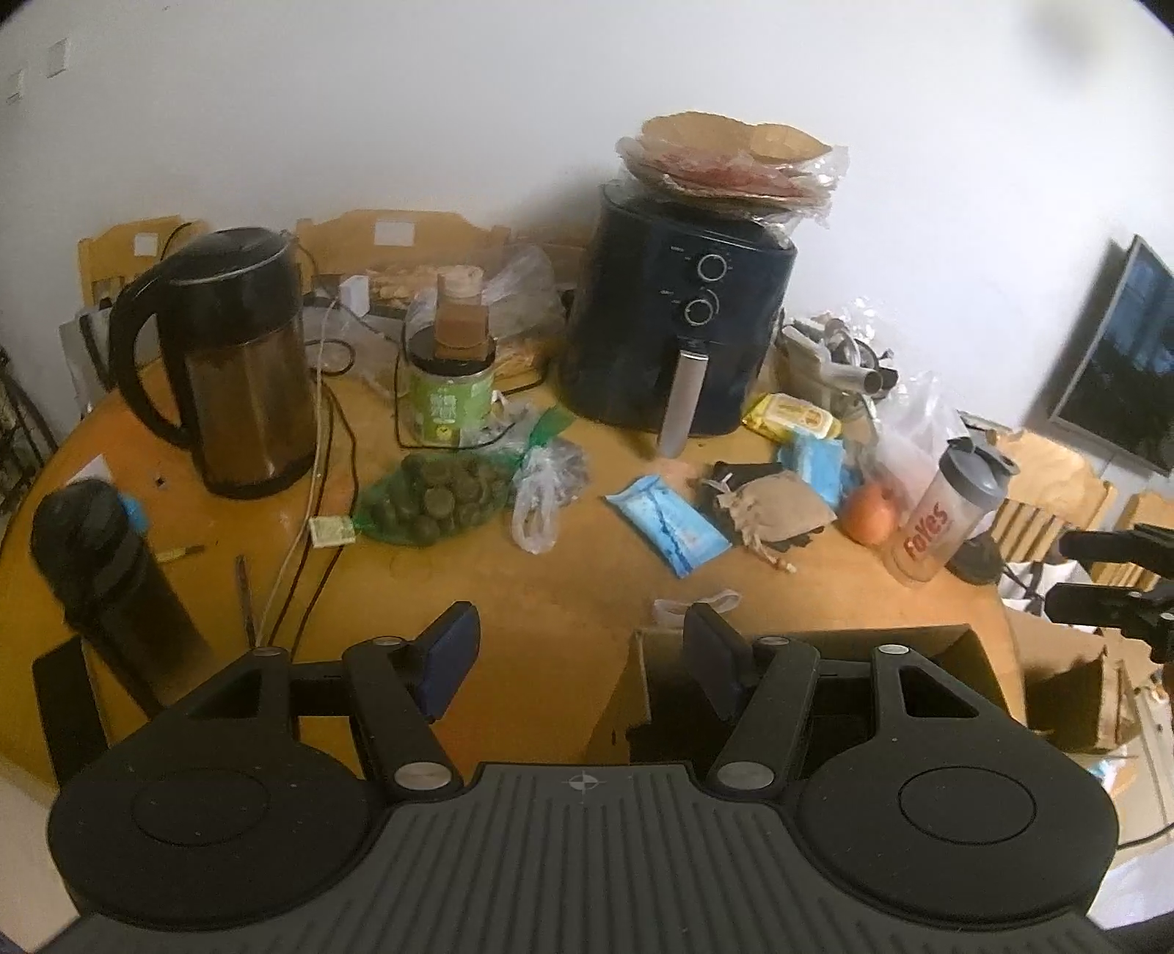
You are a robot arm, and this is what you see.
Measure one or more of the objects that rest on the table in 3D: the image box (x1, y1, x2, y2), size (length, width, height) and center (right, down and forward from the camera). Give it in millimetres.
green mesh bag: [353, 407, 573, 547], [224, 79, 47], [-113, 15, 516] mm

